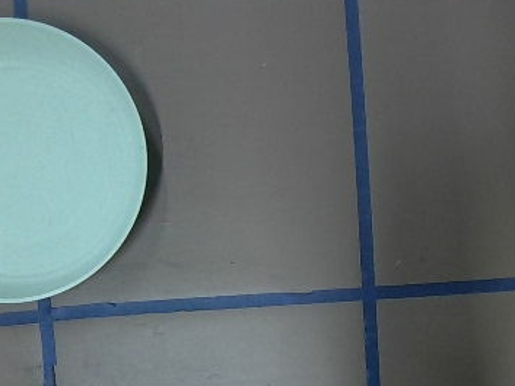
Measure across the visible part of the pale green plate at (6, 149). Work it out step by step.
Actual size ≈ 19.9 cm
Edges: (5, 19), (5, 302)
Size in the image = 302 − 19 = 283 px
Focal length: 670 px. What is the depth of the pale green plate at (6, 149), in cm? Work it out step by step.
Depth = focal length × actual size / size in the image = 670 × 19.9 / 283 = 47.1 cm
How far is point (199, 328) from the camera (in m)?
0.506
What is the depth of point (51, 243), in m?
0.498
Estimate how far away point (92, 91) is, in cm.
49.1
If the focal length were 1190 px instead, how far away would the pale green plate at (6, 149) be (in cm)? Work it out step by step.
Depth = focal length × actual size / size in the image = 1190 × 19.9 / 283 = 83.7 cm
